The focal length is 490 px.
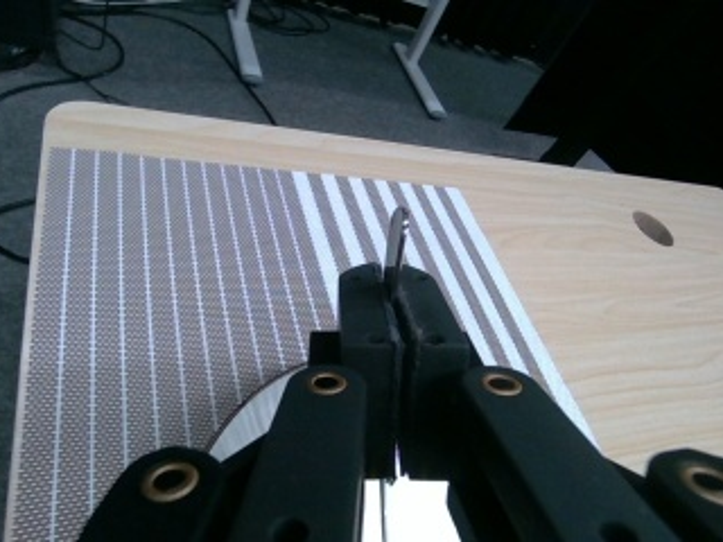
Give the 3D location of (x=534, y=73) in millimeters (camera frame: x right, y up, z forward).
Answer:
(919, 1057, 2647)

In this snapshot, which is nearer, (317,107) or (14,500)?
(14,500)

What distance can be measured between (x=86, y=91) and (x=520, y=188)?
124.2 cm

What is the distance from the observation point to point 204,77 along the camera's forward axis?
1489 millimetres

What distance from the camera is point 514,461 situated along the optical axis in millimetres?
57

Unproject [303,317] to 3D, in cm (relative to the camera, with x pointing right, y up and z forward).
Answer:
(-3.3, -2.6, 27.6)

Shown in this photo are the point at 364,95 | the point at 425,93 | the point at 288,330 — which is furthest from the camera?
the point at 425,93

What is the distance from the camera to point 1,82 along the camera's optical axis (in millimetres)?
1143

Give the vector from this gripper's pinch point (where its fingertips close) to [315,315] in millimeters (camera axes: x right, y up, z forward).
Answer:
(-32, -19, 167)

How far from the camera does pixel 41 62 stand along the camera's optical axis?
4.083 ft

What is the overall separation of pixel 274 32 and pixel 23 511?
1.951 metres

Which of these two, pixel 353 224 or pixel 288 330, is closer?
pixel 288 330

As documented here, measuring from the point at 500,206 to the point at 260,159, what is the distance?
21.0 cm

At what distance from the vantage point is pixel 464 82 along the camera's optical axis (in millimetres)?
2227

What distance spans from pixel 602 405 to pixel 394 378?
29.8 cm

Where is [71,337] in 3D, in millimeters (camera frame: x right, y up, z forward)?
(-134, -31, 217)

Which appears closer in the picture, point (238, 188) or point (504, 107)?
point (238, 188)

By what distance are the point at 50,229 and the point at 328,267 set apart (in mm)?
155

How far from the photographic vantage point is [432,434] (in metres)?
0.082

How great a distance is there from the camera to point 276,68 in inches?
66.20

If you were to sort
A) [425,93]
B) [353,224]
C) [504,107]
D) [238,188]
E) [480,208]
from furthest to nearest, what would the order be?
[504,107]
[425,93]
[480,208]
[353,224]
[238,188]

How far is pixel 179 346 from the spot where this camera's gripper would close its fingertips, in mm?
158

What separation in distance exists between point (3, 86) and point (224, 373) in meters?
1.312

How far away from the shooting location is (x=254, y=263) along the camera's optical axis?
28.5cm

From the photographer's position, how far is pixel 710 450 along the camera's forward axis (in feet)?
1.129

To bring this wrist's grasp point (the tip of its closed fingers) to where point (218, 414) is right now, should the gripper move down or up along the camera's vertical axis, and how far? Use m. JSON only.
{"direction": "down", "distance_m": 0.060}

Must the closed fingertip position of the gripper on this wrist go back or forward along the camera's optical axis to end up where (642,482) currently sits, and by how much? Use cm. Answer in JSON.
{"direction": "back", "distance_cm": 5.3}
